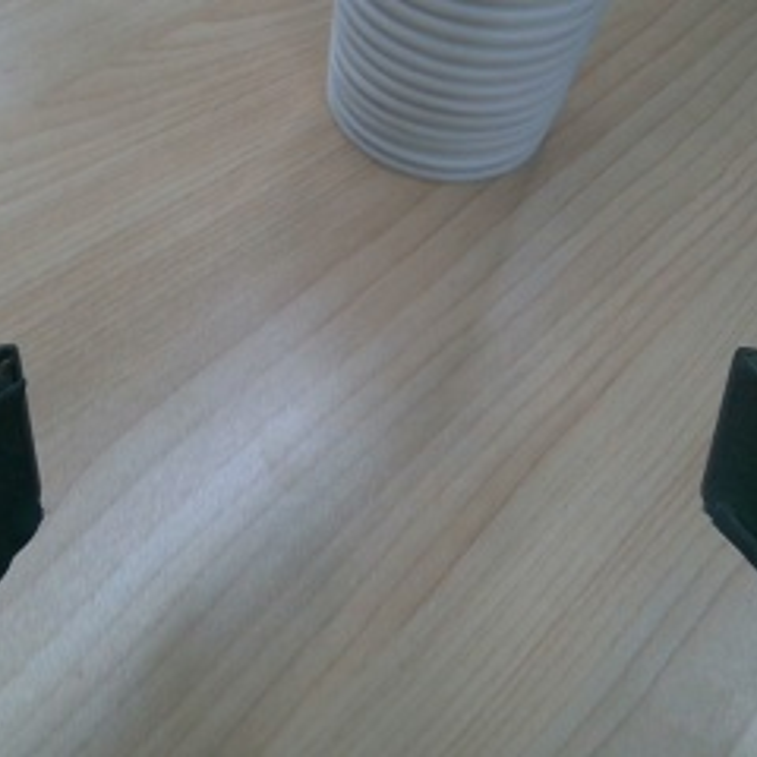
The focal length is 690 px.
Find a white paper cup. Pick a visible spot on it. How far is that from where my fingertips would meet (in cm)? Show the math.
Where the fingertips would meet: pixel (390, 418), depth ≈ 11.2 cm
White paper cup: pixel (452, 70), depth ≈ 17.0 cm
Forward = object depth - fingertip depth = 17.0 - 11.2 = 5.8 cm
Right of the fingertips ≈ 2.1 cm
Down from the fingertips ≈ -8.3 cm
Straight-line distance = sqrt(forward^2 + right^2 + down^2) = sqrt(5.8^2 + 2.1^2 + (-8.3)^2) = 10.3 cm
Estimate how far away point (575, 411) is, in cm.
17.2
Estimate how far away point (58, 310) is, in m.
0.174
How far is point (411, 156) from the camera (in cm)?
19.7
